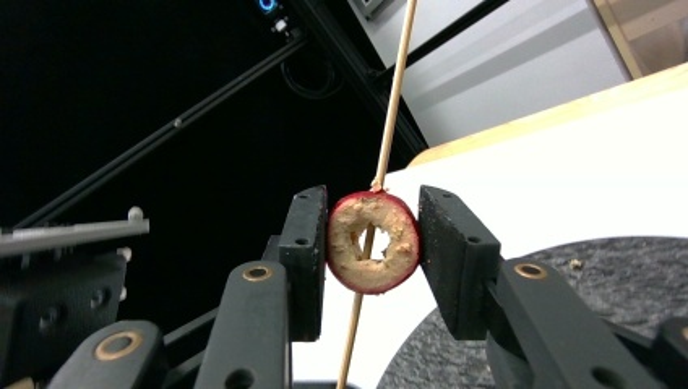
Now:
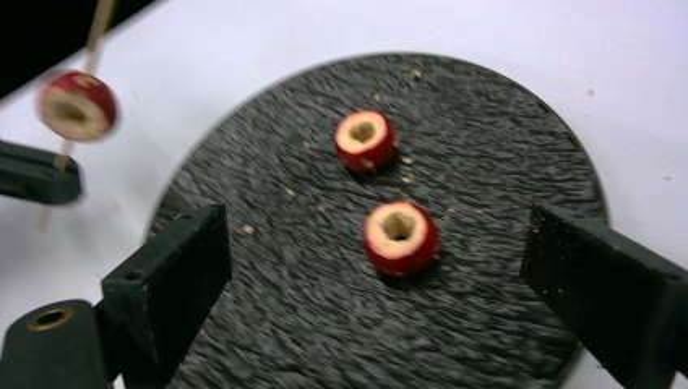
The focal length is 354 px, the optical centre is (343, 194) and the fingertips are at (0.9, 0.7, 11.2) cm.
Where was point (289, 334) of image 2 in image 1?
out of view
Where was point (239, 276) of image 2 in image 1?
out of view
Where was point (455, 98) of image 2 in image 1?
[637, 275]
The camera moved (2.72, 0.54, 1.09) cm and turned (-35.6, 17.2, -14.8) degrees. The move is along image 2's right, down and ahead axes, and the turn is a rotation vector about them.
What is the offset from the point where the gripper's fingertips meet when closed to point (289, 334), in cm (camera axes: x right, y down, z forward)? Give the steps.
Same point in image 1: out of view, so can't triangulate
Estimated depth ≈ 14.5 cm
Right of the camera = (x − centre x) × depth / focal length = (289 − 343) × 14.5 / 354 = -2.2 cm
Down from the camera = (y − centre y) × depth / focal length = (334 − 194) × 14.5 / 354 = 5.7 cm
Offset = (right, down, depth) − fingertips = (-2.2, 5.7, 14.5) − (0.9, 0.7, 11.2) = (-3.1, 5.0, 3.3) cm
Would the fingertips close on that exact spot? no
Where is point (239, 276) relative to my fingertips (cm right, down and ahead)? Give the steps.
Same point in image 1: out of view, so can't triangulate
Estimated depth ≈ 16.8 cm
Right of the camera = (x − centre x) × depth / focal length = (239 − 343) × 16.8 / 354 = -4.9 cm
Down from the camera = (y − centre y) × depth / focal length = (276 − 194) × 16.8 / 354 = 3.9 cm
Offset = (right, down, depth) − fingertips = (-4.9, 3.9, 16.8) − (0.9, 0.7, 11.2) = (-5.8, 3.2, 5.6) cm
Would the fingertips close on that exact spot? no
